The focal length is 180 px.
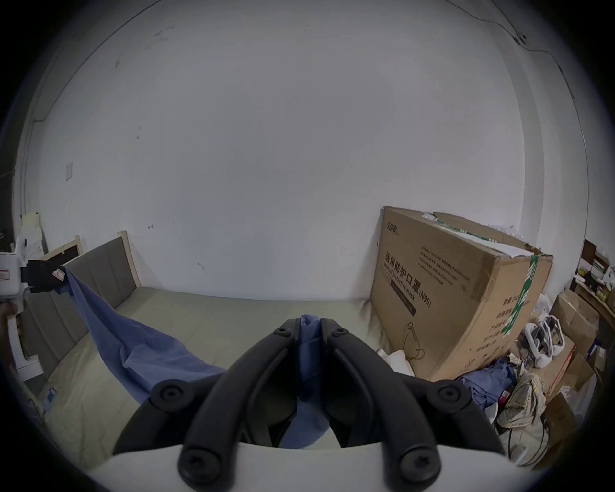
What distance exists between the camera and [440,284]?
15.95 inches

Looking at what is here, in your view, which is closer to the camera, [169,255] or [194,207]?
[194,207]

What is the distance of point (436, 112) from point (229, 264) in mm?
1348

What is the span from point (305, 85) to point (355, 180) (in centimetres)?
50.5

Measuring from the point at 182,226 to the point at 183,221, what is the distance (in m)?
0.032

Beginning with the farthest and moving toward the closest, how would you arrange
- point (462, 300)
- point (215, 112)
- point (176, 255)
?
point (176, 255)
point (215, 112)
point (462, 300)

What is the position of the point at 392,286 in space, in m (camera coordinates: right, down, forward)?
(0.352, 0.166, 0.696)

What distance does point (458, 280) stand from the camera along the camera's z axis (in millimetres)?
337

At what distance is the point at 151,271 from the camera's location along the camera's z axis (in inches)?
35.37

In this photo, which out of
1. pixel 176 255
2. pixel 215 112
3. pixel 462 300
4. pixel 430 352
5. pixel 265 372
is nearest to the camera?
pixel 265 372

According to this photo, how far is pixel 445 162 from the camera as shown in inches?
28.34

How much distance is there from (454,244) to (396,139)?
1.958ft

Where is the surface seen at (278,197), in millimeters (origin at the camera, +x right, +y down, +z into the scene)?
(-130, -215, 786)

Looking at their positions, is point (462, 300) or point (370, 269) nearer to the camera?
point (462, 300)

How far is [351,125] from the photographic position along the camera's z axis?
0.681m

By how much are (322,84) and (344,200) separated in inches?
21.96

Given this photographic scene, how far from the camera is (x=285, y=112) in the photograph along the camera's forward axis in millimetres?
661

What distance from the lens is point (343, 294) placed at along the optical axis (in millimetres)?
956

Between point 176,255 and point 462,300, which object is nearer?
point 462,300

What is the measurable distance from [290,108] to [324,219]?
0.528 meters

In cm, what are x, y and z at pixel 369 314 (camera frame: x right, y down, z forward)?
(29.9, 33.1, 82.6)

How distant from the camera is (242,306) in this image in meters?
0.857

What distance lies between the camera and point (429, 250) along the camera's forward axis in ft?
1.525
